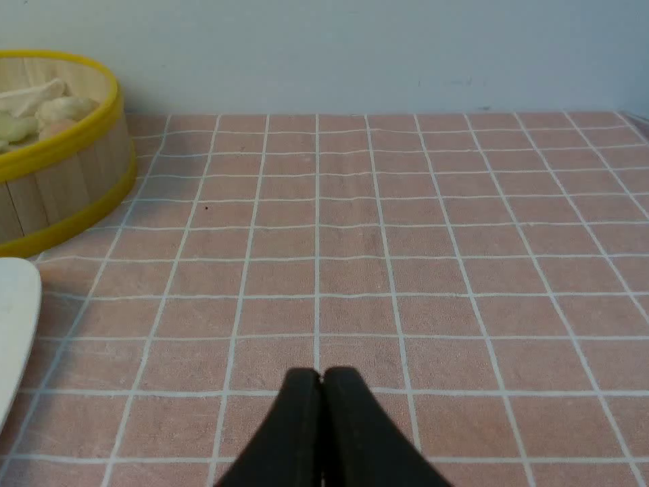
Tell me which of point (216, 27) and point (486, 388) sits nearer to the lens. Point (486, 388).
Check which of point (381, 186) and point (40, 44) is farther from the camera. Point (40, 44).
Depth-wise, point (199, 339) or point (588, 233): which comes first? Point (199, 339).
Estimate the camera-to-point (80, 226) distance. 430mm.
